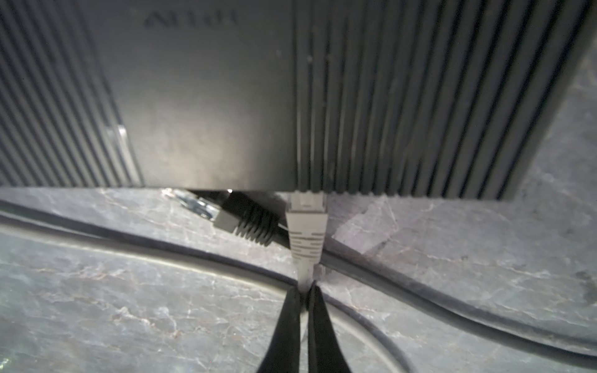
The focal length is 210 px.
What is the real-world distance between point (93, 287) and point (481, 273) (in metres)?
0.199

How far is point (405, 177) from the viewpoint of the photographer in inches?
1.85

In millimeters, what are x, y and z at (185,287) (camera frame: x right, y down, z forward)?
(-62, 54, 112)

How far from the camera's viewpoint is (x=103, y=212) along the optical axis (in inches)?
3.63

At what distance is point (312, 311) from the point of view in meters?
0.077

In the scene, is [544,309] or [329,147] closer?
[329,147]

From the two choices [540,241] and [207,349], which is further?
[207,349]

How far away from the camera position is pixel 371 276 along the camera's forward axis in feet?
0.313

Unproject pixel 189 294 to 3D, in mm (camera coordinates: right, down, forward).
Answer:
(-61, 58, 114)

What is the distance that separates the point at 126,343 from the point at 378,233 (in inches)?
7.00

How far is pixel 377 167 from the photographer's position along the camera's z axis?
0.153 feet

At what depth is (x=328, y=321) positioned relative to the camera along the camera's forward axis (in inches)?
2.83

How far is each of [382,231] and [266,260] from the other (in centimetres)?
5.4

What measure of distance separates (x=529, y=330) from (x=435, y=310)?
61mm

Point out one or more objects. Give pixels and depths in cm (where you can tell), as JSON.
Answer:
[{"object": "black switch", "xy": [206, 97]}, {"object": "grey Ethernet plug", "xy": [306, 222], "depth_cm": 6.8}, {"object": "black plug", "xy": [248, 222], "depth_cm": 7.7}, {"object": "limp cable", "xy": [302, 274]}]

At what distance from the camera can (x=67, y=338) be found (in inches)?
5.59

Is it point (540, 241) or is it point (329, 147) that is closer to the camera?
point (329, 147)

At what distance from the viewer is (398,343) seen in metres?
0.123
